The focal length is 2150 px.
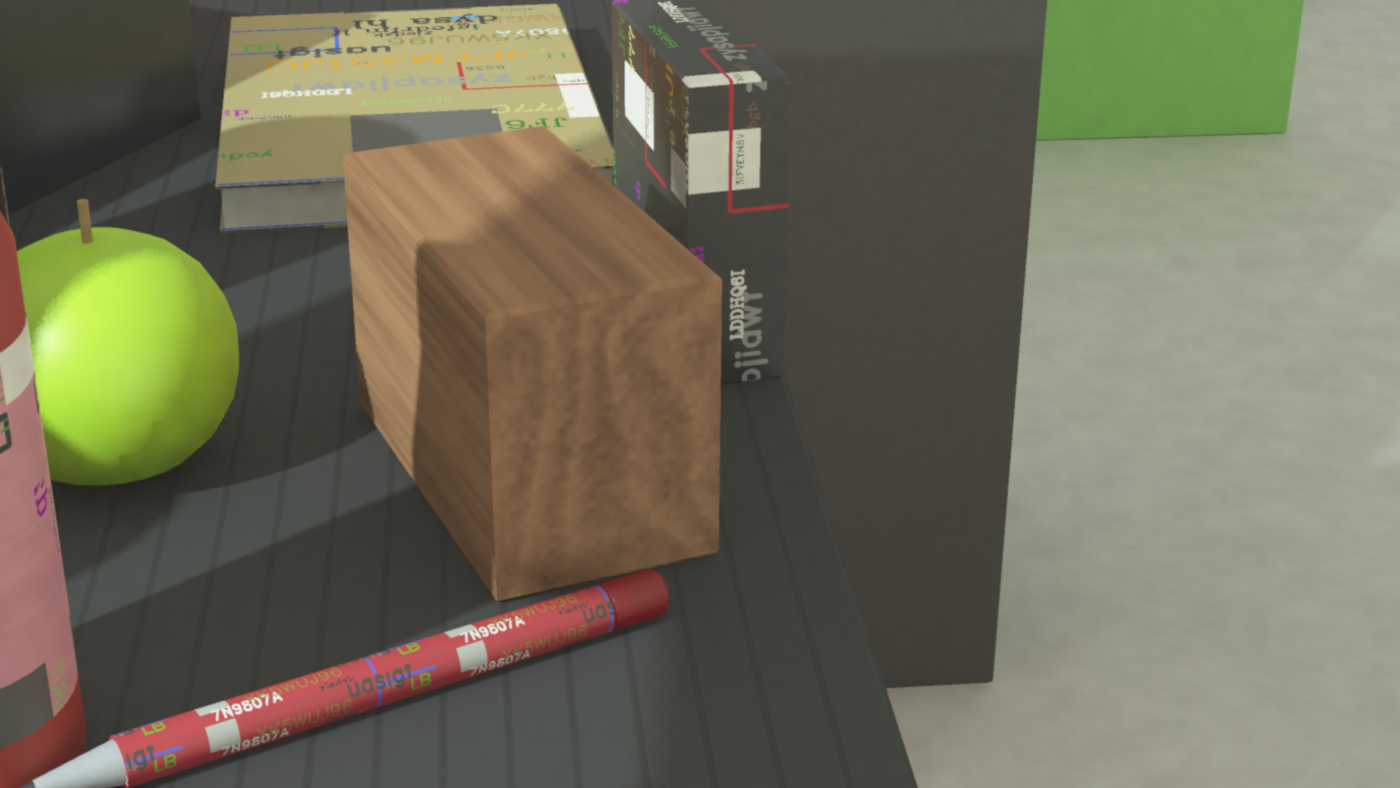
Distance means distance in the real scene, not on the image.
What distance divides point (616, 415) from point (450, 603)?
56 mm

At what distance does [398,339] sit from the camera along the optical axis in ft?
1.673

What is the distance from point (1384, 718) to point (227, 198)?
1628 millimetres

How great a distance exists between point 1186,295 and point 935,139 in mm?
1197

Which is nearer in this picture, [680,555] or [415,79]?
[680,555]

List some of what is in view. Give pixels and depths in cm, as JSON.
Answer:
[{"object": "block", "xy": [536, 358], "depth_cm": 45.1}, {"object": "book", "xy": [386, 99], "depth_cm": 73.3}]

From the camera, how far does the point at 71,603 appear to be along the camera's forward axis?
472 millimetres

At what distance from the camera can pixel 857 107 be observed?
180.6 cm

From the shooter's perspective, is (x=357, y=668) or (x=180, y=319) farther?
(x=180, y=319)

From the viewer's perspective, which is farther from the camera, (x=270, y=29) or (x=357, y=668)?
(x=270, y=29)

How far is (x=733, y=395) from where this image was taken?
1.859 ft

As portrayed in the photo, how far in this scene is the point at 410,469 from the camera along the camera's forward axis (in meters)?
0.522

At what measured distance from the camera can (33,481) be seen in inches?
15.37

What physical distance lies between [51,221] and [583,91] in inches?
7.23

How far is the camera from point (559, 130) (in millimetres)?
706

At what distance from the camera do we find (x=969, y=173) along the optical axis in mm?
1843

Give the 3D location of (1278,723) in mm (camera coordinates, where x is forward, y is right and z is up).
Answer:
(2027, 545, -310)

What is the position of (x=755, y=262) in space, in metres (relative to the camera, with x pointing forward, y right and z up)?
(0.558, 0.014, 0.034)
